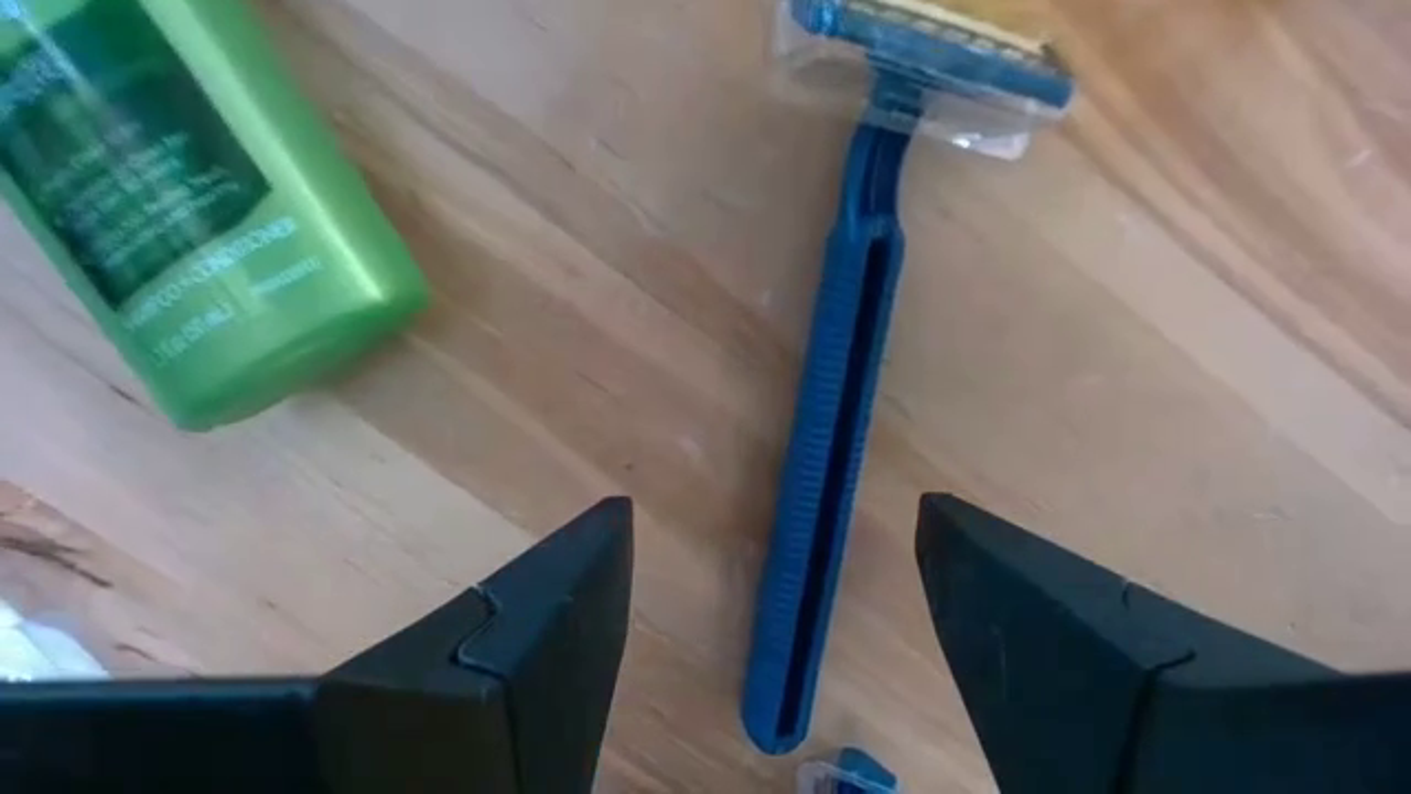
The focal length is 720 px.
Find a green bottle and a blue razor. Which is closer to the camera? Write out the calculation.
Green bottle: pixel (164, 188), depth: about 8.2 cm
Blue razor: pixel (834, 442), depth: about 10.5 cm
Depths: 8.2 < 10.5
Closer to the camera: green bottle
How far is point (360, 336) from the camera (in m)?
0.093
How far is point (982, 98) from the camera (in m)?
0.092
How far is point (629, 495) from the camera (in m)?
0.110
